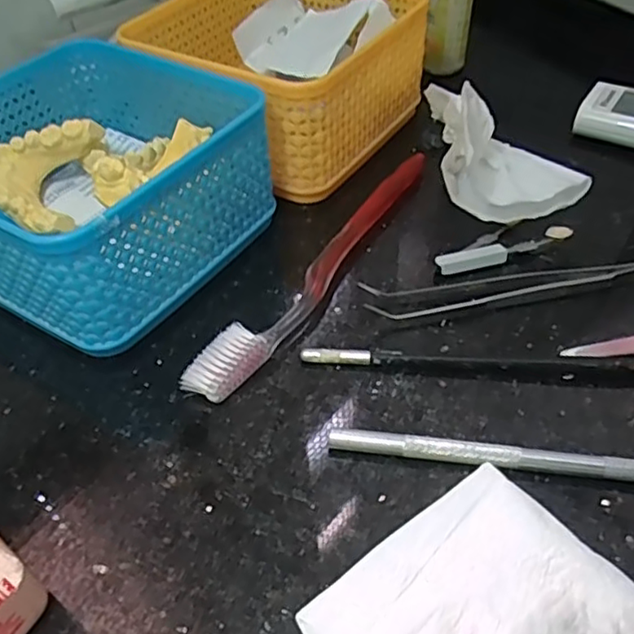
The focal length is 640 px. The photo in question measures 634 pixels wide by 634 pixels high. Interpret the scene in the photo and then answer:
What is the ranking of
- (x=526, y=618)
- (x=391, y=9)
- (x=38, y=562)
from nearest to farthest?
(x=526, y=618) < (x=38, y=562) < (x=391, y=9)

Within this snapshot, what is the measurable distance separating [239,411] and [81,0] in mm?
321

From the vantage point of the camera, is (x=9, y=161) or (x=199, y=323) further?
(x=9, y=161)

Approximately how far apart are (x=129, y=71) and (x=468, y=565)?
0.284 metres

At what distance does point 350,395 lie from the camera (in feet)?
0.821

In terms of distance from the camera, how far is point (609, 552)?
20.0cm

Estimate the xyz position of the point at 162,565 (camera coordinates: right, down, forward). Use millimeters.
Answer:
(-51, 82, 203)

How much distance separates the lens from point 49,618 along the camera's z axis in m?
0.191

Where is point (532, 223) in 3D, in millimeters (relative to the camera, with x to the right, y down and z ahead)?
(103, -44, 311)

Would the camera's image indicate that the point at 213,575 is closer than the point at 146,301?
Yes

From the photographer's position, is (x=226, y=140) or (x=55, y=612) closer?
(x=55, y=612)

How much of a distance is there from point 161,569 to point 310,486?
0.188ft

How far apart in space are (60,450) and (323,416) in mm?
101

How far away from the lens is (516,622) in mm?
182

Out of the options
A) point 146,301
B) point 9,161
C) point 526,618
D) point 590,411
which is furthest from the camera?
point 9,161

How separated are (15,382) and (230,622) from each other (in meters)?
0.139

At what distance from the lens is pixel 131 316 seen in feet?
0.868

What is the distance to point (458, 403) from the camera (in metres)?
0.244

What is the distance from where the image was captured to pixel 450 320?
0.906 feet

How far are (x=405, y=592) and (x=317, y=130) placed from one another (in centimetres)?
21.6

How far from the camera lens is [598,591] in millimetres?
188

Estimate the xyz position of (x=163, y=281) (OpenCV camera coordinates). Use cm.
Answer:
(-6.6, -1.4, 27.4)

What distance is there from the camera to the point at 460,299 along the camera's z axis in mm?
283
